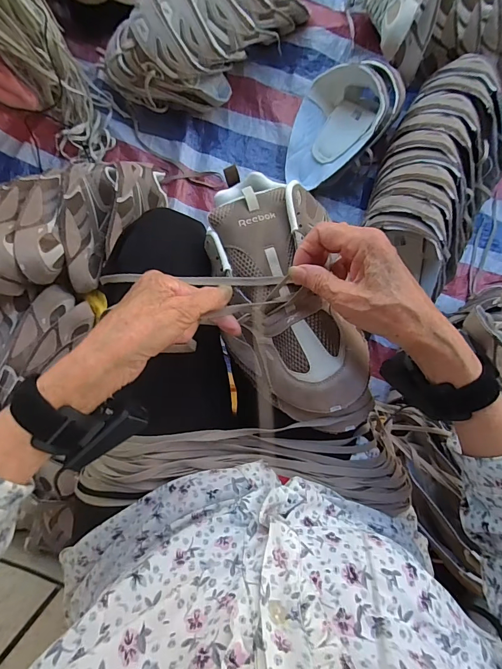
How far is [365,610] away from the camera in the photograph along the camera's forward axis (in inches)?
8.58

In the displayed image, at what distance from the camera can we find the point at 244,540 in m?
0.264

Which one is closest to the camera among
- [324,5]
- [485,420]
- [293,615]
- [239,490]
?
[293,615]

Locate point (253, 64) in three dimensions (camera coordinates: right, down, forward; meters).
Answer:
(0.007, -0.652, 0.864)

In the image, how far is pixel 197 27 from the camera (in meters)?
0.668

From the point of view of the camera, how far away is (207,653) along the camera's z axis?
18.6 cm

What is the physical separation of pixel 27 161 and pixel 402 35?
0.856 meters

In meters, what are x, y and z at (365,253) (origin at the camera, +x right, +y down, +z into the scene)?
(0.088, -0.062, 0.274)

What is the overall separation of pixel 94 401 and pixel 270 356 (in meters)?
0.169

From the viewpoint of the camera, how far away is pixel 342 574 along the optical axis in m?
0.238

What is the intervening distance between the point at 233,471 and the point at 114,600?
5.27 inches

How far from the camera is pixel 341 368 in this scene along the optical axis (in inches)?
12.68

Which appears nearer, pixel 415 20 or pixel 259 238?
pixel 259 238

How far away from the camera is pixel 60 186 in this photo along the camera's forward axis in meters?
0.684

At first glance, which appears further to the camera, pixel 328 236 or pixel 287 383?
pixel 287 383

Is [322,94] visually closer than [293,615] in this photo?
No

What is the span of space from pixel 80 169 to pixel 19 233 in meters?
0.165

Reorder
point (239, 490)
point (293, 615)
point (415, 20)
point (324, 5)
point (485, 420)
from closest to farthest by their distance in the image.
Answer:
point (293, 615), point (485, 420), point (239, 490), point (415, 20), point (324, 5)

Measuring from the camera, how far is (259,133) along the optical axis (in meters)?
0.847

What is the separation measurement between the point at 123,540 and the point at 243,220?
12.81 inches

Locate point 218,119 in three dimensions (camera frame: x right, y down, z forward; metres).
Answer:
(-0.077, -0.510, 0.849)

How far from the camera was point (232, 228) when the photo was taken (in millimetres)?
347

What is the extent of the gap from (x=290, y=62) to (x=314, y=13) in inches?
4.79
